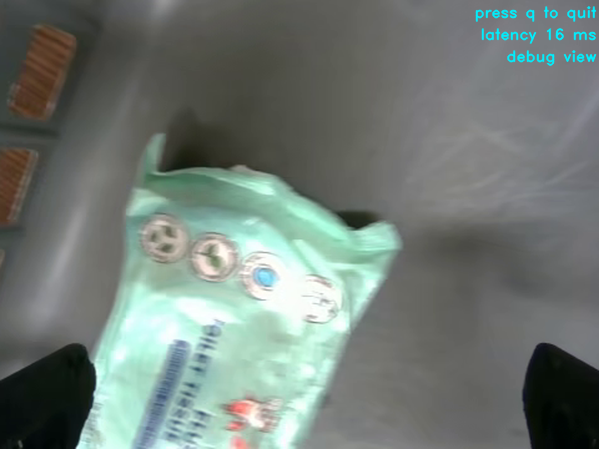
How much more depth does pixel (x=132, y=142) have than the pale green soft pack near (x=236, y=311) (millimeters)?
20
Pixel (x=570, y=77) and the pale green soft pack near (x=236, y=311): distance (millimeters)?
111
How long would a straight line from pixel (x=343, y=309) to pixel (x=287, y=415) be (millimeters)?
37
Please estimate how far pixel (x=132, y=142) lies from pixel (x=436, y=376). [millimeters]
125
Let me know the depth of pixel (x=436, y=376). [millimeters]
129
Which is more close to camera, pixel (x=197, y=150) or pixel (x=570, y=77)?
pixel (x=570, y=77)
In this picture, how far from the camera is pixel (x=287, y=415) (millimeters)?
121
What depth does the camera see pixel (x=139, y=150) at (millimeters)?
135
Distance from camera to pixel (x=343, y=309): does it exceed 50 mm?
yes
